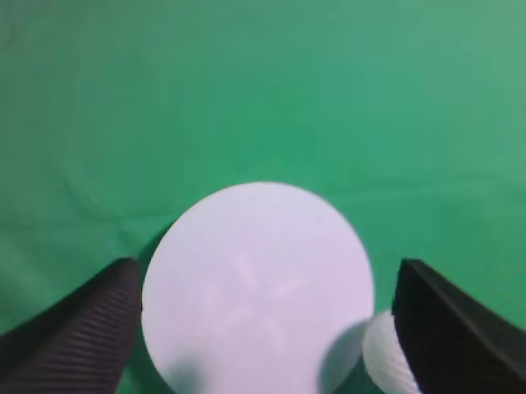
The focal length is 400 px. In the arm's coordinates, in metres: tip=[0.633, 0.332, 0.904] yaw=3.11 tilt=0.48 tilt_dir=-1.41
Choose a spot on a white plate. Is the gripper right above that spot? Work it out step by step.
White plate: pixel (256, 287)
Spot straight below the gripper: (284, 262)
Error right in the image ≈ -0.014 m
Error up in the image ≈ -0.012 m
Image right, in the arm's axes = (cos(yaw), sin(yaw)) = (cos(3.11), sin(3.11)) = (-1.000, 0.032)
Image up, in the arm's axes = (-sin(yaw), cos(yaw)) = (-0.032, -1.000)
Move = error right × image right + error up × image up = -0.014 × (-1.000, 0.032) + (-0.012) × (-0.032, -1.000) = (0.014, 0.012) m
New position = tip + move = (0.633, 0.332) + (0.014, 0.012) = (0.647, 0.344) m
Length of the move = √(0.014² + 0.012²) = 0.018 m
Lined up (within 0.02 m)? 0.018 < 0.02, so yes
